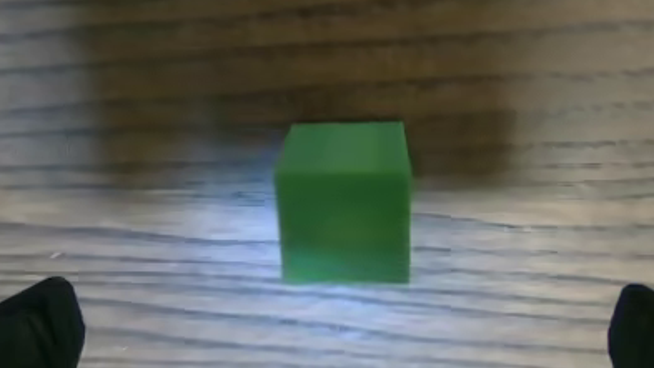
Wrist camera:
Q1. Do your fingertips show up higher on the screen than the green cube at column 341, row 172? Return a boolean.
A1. false

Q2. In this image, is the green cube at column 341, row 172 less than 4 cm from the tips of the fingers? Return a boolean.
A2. true

